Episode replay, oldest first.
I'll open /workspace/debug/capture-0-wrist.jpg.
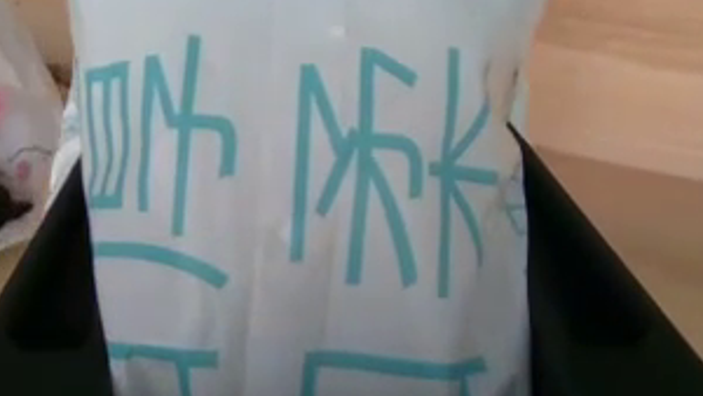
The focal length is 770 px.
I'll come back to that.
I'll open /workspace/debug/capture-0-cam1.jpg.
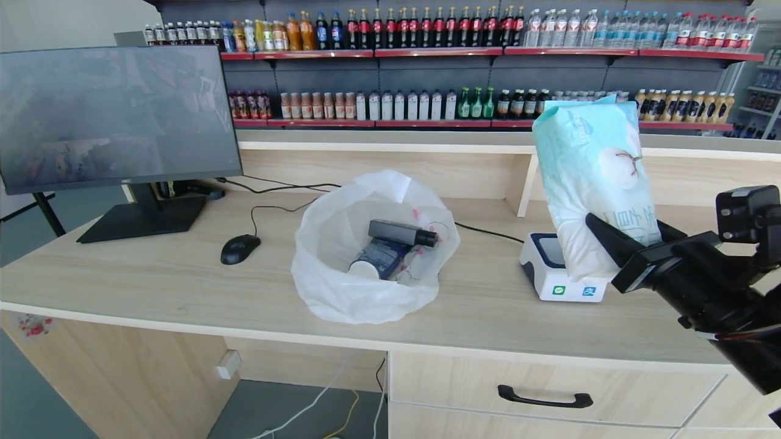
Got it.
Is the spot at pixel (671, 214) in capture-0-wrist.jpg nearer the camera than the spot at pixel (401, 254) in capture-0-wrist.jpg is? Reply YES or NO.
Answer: NO
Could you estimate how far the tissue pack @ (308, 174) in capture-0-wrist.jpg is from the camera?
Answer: 75 millimetres
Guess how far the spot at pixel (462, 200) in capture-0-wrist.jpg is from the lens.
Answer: 78 millimetres
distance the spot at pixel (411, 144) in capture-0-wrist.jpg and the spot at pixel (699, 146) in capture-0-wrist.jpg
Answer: 513 millimetres
